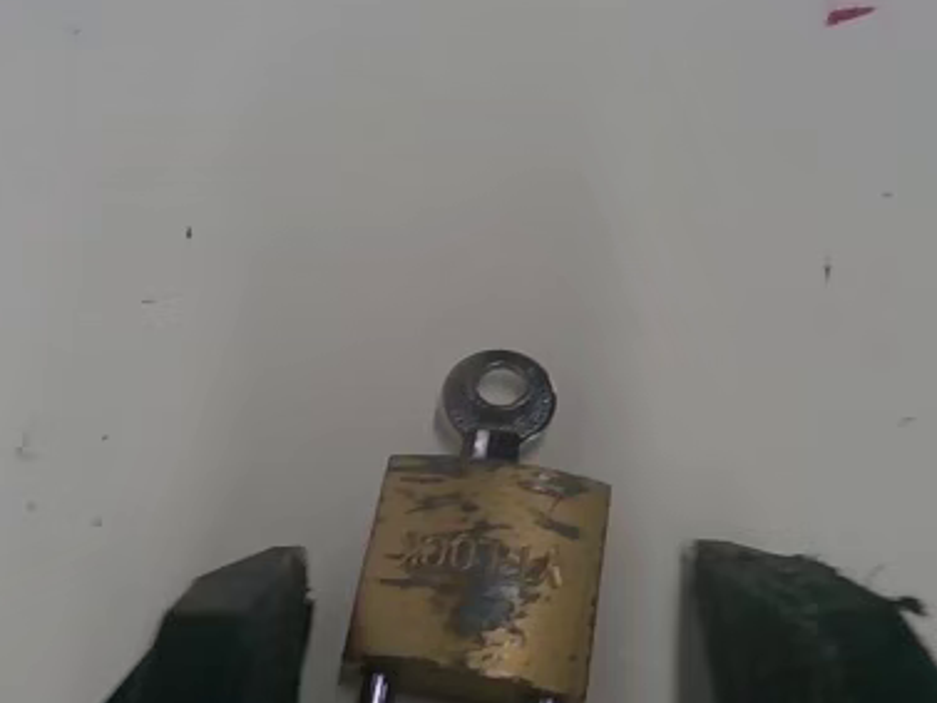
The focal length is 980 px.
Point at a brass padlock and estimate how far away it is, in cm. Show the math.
Position in the image: (483, 555)
Endpoints: (359, 594), (590, 642)
Size in the image = sqrt((590 - 359)^2 + (642 - 594)^2) = 236 px
Physical size: about 2.3 cm
Distance = focal length * physical size / size in the image = 980 * 2.3 / 236 = 9.6 cm
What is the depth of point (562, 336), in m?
0.12
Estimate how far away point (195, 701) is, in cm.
7.7
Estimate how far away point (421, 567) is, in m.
0.10
